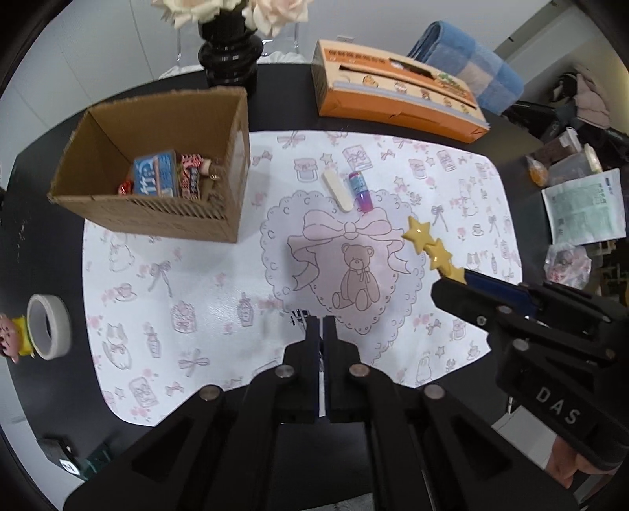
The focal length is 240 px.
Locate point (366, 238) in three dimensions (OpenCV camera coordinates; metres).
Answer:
(0.062, -0.028, 0.316)

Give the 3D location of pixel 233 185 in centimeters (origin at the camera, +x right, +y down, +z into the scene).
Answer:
(-7.1, -6.1, 18.2)

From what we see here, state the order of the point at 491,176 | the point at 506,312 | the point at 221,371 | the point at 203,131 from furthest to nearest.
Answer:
the point at 491,176 → the point at 221,371 → the point at 203,131 → the point at 506,312

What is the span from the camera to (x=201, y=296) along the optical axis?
0.260 m

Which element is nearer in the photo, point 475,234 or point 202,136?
point 202,136

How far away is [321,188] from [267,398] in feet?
0.925

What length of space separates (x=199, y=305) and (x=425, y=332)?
308 millimetres

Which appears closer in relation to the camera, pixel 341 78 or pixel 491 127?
pixel 341 78

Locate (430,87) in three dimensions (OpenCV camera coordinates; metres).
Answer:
(0.193, -0.301, 0.310)

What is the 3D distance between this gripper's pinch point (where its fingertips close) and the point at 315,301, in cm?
16.1

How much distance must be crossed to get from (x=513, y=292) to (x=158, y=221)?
277 millimetres

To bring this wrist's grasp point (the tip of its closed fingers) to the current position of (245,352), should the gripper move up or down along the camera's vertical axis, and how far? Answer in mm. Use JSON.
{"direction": "down", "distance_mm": 76}

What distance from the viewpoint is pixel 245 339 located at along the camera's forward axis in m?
0.266

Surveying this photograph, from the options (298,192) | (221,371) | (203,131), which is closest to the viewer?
(203,131)

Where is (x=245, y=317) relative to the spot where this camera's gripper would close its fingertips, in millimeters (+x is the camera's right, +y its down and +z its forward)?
(-88, 32, 139)

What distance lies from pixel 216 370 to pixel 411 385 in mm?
271

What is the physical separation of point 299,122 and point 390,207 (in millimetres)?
187

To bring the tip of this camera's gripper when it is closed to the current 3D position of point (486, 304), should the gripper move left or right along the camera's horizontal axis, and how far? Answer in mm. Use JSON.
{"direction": "right", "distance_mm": 82}

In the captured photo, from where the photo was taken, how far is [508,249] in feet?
1.288

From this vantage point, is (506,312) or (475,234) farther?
(475,234)

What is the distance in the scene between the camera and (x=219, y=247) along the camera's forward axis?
0.272 m

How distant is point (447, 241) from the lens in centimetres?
35.0

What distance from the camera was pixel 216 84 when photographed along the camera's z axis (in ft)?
0.854

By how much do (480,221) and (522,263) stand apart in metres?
0.177

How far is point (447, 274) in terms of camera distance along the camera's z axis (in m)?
0.129

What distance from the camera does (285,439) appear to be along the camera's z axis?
0.258 m

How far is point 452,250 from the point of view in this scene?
35.0 cm
